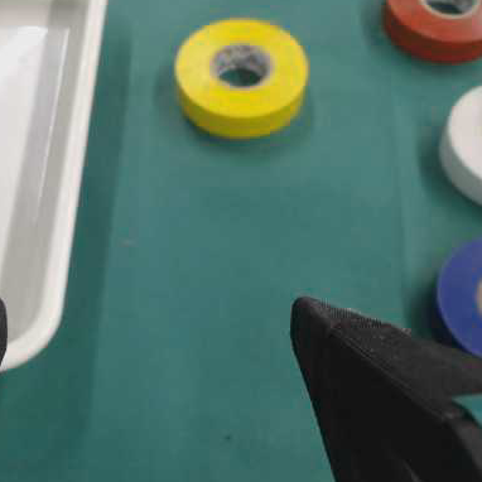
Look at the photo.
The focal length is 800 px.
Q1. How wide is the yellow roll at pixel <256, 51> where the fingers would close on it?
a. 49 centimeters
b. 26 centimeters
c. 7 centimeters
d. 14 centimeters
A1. c. 7 centimeters

